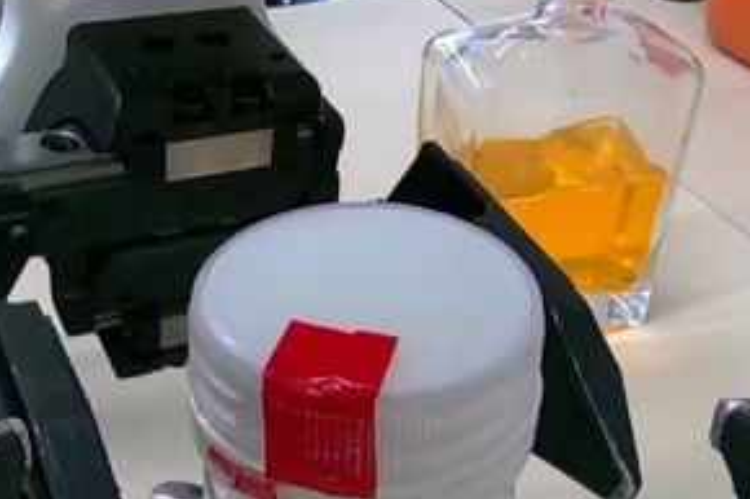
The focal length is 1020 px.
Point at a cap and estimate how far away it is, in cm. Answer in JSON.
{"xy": [329, 402], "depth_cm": 8.5}
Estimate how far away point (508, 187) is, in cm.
36.9
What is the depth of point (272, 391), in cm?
8.6
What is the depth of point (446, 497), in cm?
9.3
